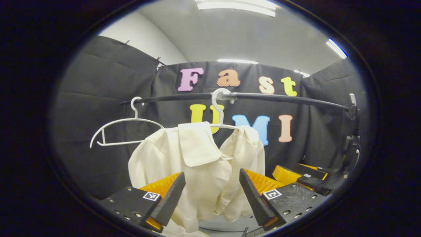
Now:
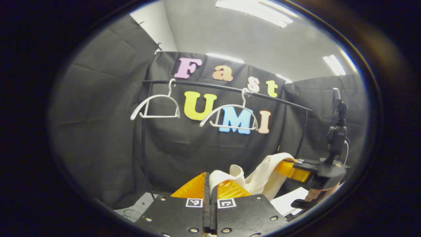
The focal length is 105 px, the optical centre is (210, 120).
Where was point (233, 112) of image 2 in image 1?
[246, 121]
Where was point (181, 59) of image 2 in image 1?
[182, 71]
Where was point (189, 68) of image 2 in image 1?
[191, 79]
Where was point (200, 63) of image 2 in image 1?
[201, 71]
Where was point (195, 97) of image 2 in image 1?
[201, 110]
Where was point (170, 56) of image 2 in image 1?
[172, 70]
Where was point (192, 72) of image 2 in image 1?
[195, 82]
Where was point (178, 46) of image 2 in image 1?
[186, 56]
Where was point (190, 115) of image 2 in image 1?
hidden
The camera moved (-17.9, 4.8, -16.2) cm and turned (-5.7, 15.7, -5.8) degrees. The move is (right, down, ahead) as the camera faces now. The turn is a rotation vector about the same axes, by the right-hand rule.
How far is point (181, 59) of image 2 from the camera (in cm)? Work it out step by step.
Same point in image 1: (182, 71)
Lens distortion: too large to triangulate
Depth by eye ≈ 108.9 cm
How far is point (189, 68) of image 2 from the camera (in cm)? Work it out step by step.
Same point in image 1: (191, 79)
Lens distortion: too large to triangulate
Depth by eye ≈ 110.7 cm
